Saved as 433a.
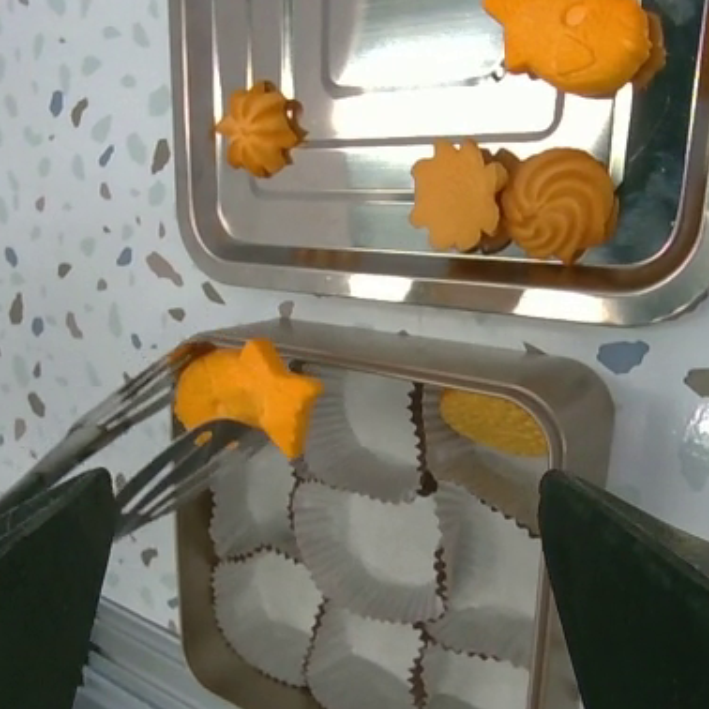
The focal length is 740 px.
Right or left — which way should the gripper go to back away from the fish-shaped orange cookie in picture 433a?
left
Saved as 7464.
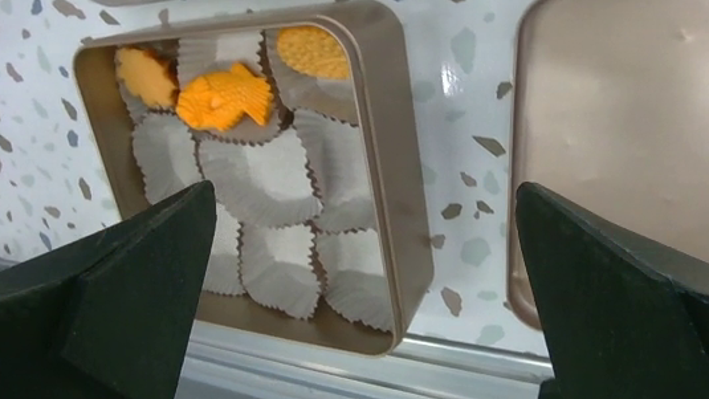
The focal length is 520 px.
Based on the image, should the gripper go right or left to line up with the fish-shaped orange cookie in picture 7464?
left
